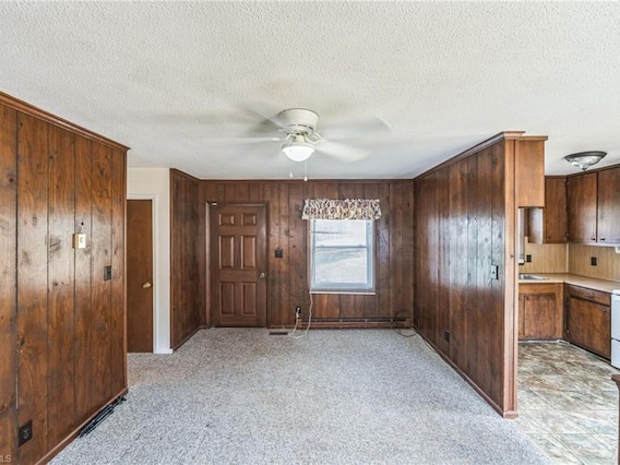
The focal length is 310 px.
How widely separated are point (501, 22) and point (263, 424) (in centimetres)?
290

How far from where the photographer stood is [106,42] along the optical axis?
1288 mm

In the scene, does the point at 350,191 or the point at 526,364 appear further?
the point at 350,191

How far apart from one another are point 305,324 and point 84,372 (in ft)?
9.92

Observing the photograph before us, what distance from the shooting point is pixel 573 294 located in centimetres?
407

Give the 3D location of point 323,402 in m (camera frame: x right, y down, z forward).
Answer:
(0.13, 1.54, 2.81)

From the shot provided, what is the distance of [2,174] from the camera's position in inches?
72.2

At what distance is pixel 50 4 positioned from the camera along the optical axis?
109 cm

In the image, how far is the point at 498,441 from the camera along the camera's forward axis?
2.26 meters

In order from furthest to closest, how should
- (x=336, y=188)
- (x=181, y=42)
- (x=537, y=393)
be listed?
1. (x=336, y=188)
2. (x=537, y=393)
3. (x=181, y=42)

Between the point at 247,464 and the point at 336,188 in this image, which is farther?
the point at 336,188

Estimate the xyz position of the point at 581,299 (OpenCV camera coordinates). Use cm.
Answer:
(352, 87, 396)

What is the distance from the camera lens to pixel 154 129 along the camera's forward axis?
2444mm

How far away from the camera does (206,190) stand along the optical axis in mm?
4962

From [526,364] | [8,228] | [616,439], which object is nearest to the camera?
[8,228]

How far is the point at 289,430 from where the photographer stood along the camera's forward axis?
7.90 feet

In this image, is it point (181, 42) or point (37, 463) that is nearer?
point (181, 42)

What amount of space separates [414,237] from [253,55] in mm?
4136

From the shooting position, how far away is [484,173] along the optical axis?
2.82m

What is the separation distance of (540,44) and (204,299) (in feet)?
16.0

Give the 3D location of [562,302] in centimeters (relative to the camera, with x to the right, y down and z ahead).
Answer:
(348, 97, 421)

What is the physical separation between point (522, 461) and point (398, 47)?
2.66 meters

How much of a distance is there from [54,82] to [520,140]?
10.5 feet
